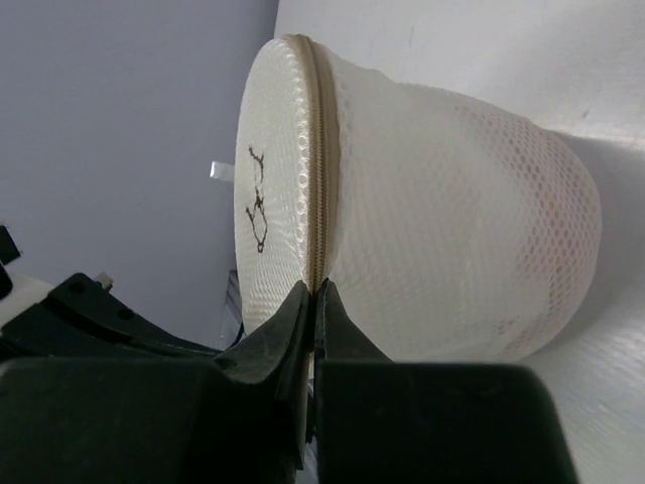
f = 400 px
Prompt: Give the depth of the spot at (460, 83) relative to the camera.
Response: about 30.1 cm

Prompt: Which sits further from the lens, the spot at (229, 144) or the spot at (379, 324)?
Response: the spot at (229, 144)

Prompt: Roughly how far is the spot at (460, 83) from the spot at (25, 97) in the actual scene?
Response: about 60.4 cm

